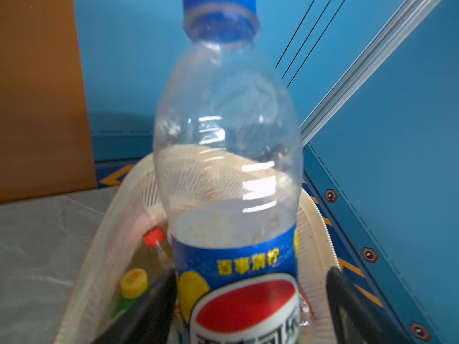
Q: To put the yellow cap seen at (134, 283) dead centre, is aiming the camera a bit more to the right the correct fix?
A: No
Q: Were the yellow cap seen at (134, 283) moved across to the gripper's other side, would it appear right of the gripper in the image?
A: Yes
